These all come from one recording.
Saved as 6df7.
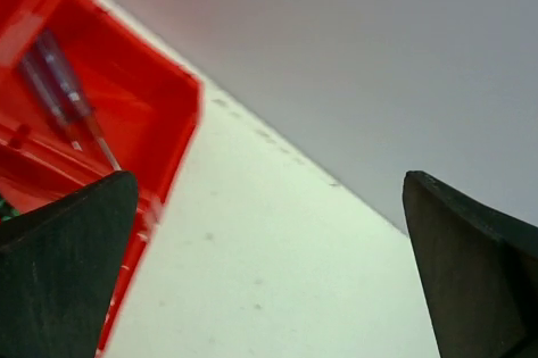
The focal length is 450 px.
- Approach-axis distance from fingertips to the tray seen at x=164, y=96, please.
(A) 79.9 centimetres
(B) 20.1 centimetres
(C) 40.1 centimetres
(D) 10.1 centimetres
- B
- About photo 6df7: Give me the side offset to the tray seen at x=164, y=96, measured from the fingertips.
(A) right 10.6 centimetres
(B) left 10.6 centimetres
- B
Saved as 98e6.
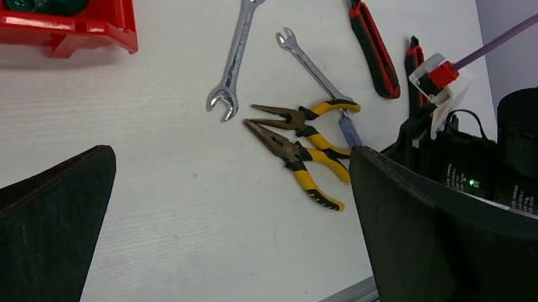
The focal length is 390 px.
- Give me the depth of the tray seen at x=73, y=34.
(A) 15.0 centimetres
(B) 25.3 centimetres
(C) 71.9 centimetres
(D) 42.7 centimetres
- B
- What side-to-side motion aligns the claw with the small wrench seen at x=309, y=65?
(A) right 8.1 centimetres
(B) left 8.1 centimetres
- A
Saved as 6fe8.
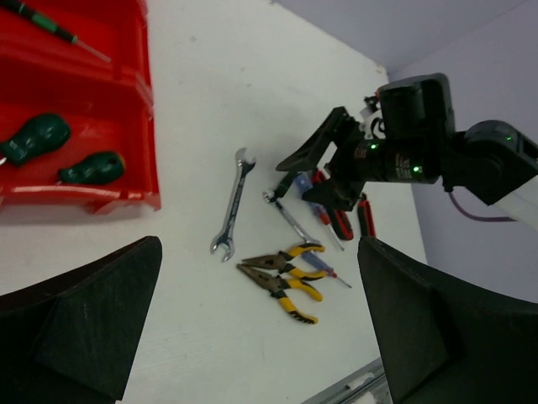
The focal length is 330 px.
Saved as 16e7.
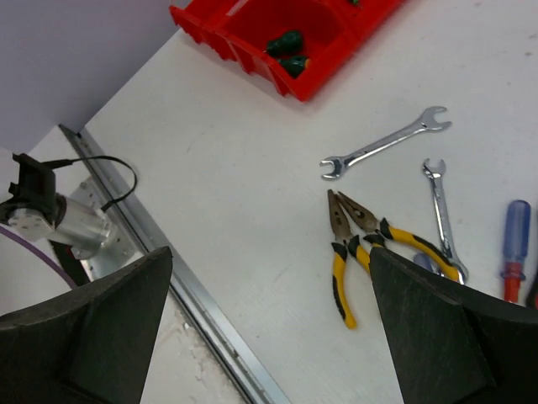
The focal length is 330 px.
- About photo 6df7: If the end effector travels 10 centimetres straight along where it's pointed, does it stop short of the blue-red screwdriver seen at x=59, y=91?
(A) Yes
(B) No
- A
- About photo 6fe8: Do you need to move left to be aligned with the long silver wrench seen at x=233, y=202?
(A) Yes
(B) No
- A
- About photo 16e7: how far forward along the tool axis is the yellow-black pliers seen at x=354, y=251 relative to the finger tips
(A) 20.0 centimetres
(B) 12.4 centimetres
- B
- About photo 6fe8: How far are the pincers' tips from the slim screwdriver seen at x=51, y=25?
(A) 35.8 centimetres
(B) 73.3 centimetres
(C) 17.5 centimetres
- A
